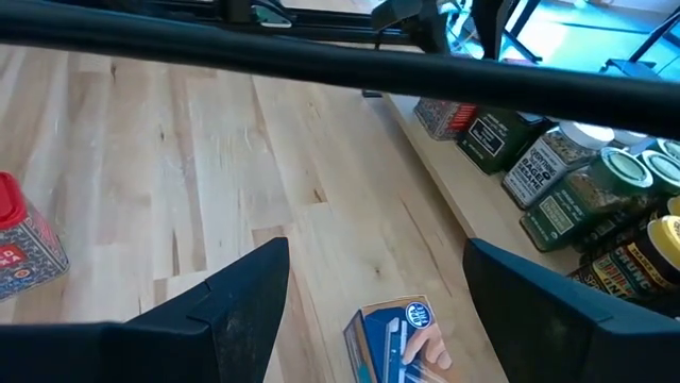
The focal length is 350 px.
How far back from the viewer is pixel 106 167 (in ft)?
1.13

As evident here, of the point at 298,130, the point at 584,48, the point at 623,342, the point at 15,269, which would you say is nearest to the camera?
the point at 623,342

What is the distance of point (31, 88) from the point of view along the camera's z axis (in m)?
0.39

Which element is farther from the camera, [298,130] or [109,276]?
[298,130]

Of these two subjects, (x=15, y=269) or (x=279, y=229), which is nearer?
(x=15, y=269)

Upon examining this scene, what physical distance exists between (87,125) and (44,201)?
0.11 m

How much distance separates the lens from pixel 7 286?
249mm

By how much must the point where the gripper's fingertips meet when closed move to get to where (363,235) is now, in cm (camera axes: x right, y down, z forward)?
(0.8, 2.6, 25.5)

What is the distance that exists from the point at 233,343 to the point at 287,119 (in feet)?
1.35

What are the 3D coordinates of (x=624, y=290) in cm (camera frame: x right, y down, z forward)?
(21.6, 7.5, 26.4)

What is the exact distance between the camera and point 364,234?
365 millimetres

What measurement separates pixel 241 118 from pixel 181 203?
0.478 ft

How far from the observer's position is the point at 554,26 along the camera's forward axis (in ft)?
10.88

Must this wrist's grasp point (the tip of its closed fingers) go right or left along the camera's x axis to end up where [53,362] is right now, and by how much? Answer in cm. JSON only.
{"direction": "left", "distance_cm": 4.1}

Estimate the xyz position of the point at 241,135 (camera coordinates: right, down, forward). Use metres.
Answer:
(-0.127, -0.070, 0.416)

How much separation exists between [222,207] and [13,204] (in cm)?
15.6

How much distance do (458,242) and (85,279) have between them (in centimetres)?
35.7

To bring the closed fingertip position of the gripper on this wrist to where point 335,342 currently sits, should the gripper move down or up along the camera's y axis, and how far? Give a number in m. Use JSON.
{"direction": "down", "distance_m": 0.107}

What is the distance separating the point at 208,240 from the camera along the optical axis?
0.32 m

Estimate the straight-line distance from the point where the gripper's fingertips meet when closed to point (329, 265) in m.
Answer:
0.23

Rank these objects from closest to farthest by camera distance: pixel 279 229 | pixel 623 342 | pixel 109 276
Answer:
1. pixel 623 342
2. pixel 109 276
3. pixel 279 229

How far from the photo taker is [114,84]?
1.387 ft

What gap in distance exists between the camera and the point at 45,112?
37.2cm

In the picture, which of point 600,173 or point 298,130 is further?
point 298,130

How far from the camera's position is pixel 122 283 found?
280 mm

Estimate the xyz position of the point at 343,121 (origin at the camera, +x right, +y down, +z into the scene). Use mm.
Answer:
(-3, -99, 477)

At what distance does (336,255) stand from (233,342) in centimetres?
27.8
